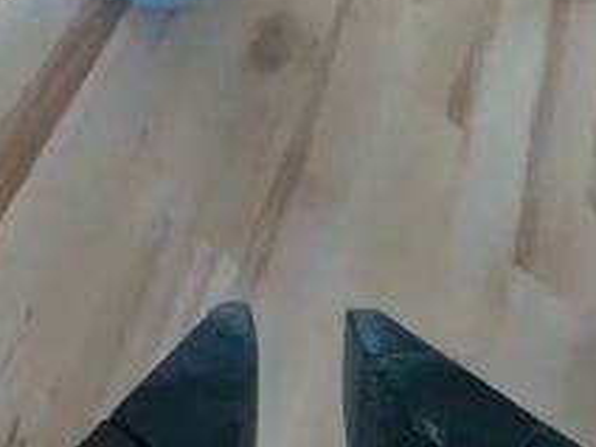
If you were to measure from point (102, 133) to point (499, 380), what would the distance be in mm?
207

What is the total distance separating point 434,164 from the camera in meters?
0.448

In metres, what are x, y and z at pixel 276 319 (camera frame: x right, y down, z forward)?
(-0.009, 0.037, 0.356)

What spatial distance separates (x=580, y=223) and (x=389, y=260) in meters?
0.146

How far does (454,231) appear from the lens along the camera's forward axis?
438mm

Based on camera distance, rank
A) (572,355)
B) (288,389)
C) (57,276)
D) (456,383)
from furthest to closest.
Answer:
(572,355)
(288,389)
(57,276)
(456,383)

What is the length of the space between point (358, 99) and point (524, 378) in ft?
0.490

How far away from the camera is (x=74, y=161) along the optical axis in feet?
1.081

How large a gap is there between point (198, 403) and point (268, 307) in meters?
0.280

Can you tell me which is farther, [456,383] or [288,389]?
[288,389]

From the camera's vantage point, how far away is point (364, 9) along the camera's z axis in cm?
46.6

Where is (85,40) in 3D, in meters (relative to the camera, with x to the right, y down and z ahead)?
(-0.085, -0.072, 0.355)

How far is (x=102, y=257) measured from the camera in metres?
0.322

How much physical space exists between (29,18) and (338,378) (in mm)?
185

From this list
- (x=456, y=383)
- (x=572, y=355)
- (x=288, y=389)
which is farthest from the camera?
(x=572, y=355)

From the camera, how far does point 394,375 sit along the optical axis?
3.47 inches

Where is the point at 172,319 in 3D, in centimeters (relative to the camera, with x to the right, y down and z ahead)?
(-4.6, 3.5, 32.9)

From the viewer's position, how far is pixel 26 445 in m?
0.280

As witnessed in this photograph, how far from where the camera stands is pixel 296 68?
41.9cm

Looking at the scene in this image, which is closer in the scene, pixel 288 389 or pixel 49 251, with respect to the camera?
pixel 49 251

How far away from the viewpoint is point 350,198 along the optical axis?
1.330 feet

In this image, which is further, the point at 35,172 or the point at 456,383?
the point at 35,172

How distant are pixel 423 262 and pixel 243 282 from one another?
0.328ft
